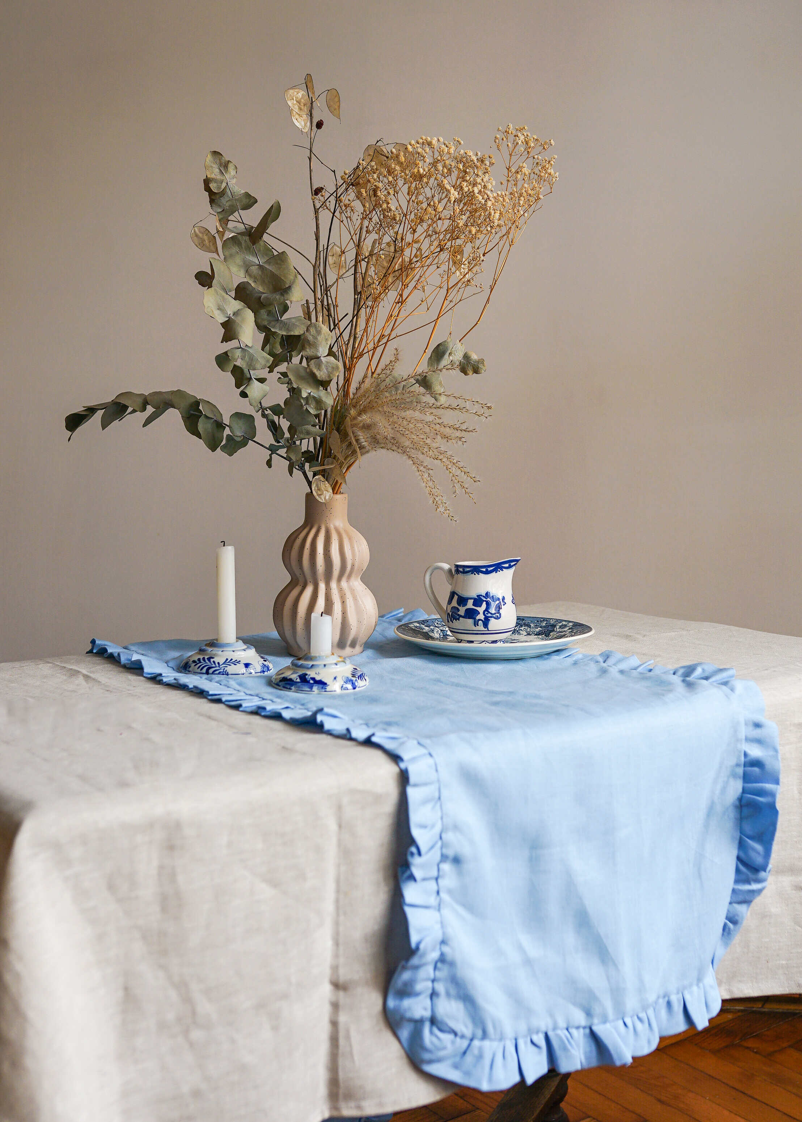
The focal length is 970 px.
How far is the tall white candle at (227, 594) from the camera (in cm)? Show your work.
Opposite edges: (225, 545), (226, 642)
Actual size ≈ 11.0 cm
Apparent size = √((226 - 225)² + (642 - 545)²) = 97 px
Distance = focal length × actual size / apparent size = 970 × 11.0 / 97 = 110.0 cm
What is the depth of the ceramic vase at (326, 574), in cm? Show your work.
Opposite edges: (340, 493), (340, 655)
Actual size ≈ 19.7 cm
Apparent size = 655 - 493 = 162 px
Distance = focal length × actual size / apparent size = 970 × 19.7 / 162 = 118.0 cm
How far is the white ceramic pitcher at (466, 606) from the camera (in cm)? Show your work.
Opposite edges: (428, 598), (513, 598)
Actual size ≈ 10.3 cm
Apparent size = 513 - 428 = 85 px
Distance = focal length × actual size / apparent size = 970 × 10.3 / 85 = 117.5 cm
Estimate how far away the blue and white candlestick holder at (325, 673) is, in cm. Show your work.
Opposite edges: (270, 680), (368, 680)
Actual size ≈ 10.0 cm
Apparent size = 368 - 270 = 98 px
Distance = focal length × actual size / apparent size = 970 × 10.0 / 98 = 99.0 cm
